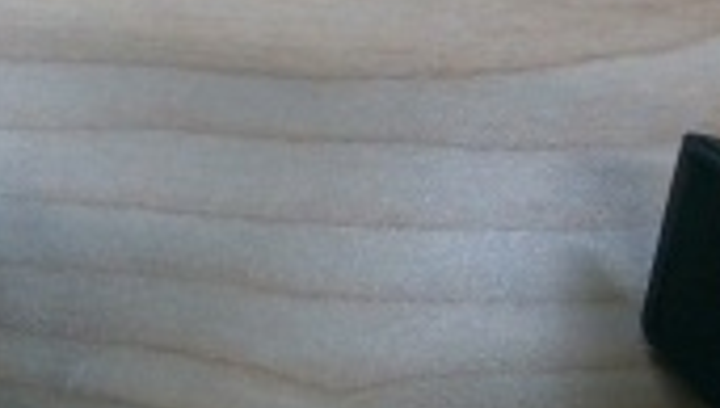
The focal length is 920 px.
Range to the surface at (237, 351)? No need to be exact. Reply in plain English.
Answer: The surface at (237, 351) sits about 10 centimeters away.
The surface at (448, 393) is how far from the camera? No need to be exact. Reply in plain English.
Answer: Approximately 10 centimeters.
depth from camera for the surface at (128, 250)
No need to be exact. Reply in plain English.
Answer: Its depth is about 10 centimeters.
